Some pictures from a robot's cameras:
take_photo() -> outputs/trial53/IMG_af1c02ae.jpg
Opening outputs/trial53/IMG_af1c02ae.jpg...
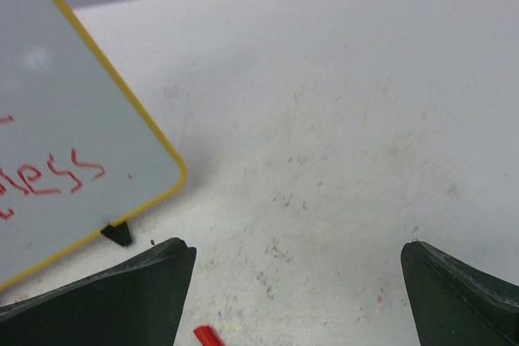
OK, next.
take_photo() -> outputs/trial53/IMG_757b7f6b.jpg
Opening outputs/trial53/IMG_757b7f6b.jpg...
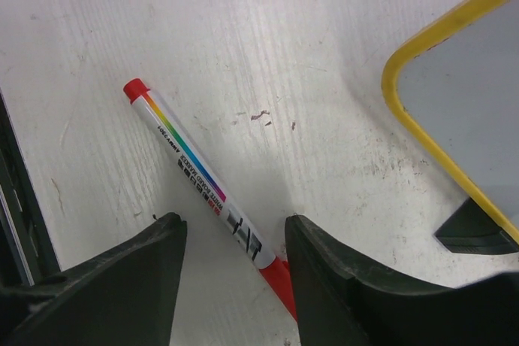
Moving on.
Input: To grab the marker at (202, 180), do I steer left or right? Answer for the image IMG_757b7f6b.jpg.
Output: Left, judging by the image.
